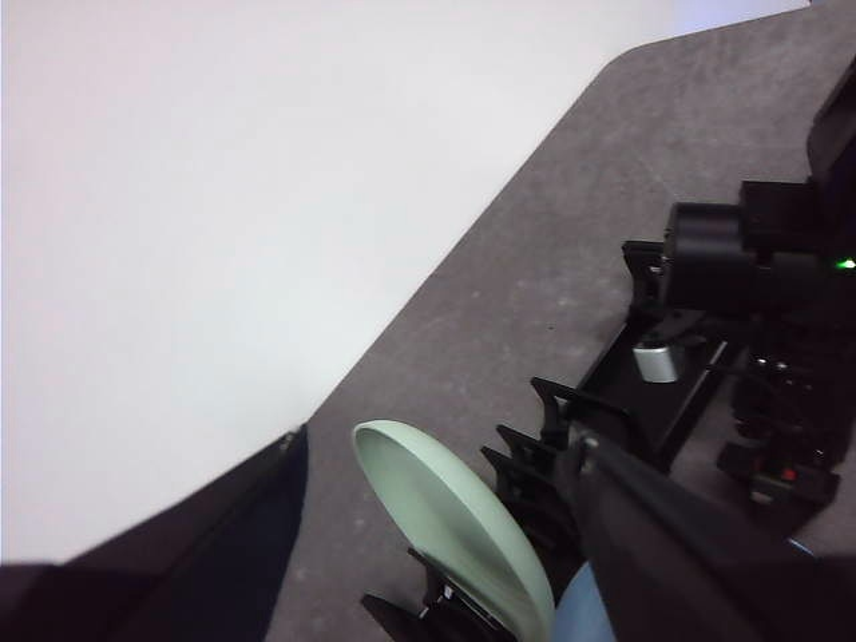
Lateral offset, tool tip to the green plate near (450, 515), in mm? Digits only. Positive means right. +10
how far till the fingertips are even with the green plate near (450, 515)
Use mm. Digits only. 301
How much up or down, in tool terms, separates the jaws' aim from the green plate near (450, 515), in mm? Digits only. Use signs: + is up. -256
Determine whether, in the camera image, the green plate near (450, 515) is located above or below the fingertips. below
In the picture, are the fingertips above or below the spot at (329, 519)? above
